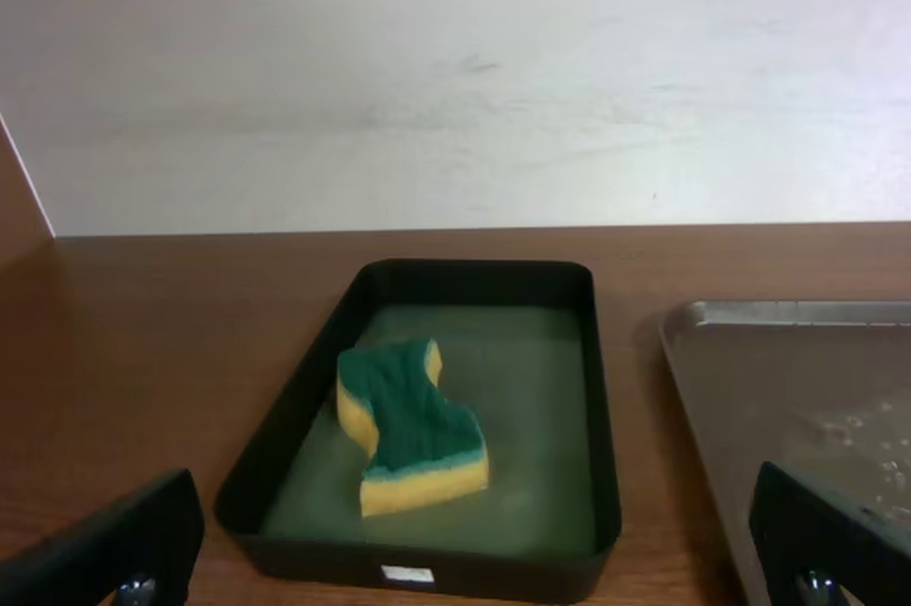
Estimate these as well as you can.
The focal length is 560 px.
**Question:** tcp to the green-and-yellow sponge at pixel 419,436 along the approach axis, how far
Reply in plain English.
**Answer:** In the gripper's forward direction, the gap from the tips to the green-and-yellow sponge at pixel 419,436 measures 0.169 m.

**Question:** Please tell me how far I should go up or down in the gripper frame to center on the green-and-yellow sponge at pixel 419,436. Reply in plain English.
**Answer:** The up/down offset of the green-and-yellow sponge at pixel 419,436 from the tool axis, in the gripper's own frame, is 0.129 m down.

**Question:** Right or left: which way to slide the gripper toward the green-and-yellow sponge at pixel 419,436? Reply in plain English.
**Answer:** In this image, the green-and-yellow sponge at pixel 419,436 sits on the gripper's left.

